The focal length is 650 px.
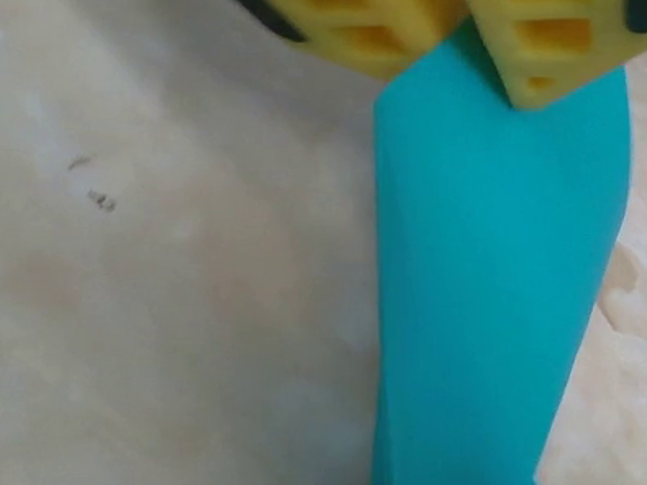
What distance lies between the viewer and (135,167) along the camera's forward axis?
0.146 meters

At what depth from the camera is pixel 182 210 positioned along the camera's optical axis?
0.145 metres

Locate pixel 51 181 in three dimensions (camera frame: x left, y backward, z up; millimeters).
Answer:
(55, -138, 12)

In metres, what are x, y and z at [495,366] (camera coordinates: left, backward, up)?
(-0.035, -0.127, -0.025)

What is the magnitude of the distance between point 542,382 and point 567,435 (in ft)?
0.077

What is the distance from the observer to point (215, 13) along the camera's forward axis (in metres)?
0.176

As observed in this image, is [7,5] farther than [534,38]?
Yes

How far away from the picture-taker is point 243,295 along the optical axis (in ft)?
0.458

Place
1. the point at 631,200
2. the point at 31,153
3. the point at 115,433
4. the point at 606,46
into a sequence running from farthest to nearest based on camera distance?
the point at 631,200, the point at 31,153, the point at 115,433, the point at 606,46

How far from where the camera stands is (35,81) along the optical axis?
0.148m

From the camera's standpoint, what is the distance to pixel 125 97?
6.07 inches

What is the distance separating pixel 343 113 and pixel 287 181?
0.094 ft

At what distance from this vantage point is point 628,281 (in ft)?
0.598

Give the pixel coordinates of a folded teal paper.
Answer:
(500,335)

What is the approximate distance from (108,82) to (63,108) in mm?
13

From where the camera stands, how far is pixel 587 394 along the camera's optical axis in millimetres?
157

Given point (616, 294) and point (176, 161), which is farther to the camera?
point (616, 294)
